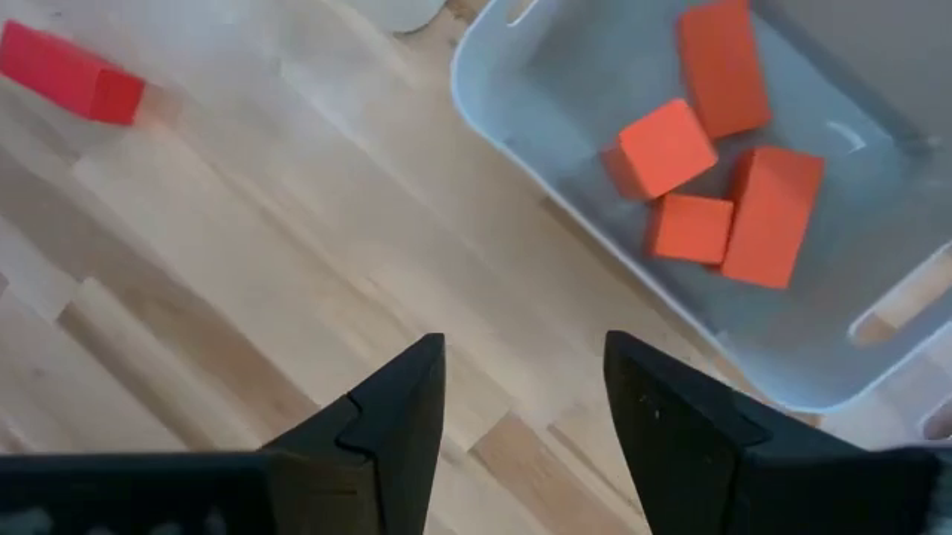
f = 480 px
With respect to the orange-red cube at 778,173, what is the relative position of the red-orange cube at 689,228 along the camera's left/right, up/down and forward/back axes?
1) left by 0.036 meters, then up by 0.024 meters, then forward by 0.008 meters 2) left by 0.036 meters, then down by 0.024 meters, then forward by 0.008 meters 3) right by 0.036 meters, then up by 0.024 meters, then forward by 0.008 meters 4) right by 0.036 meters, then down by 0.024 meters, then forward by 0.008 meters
2) left by 0.036 meters, then down by 0.024 meters, then forward by 0.008 meters
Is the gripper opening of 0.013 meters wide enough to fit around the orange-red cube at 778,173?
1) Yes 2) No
2) No
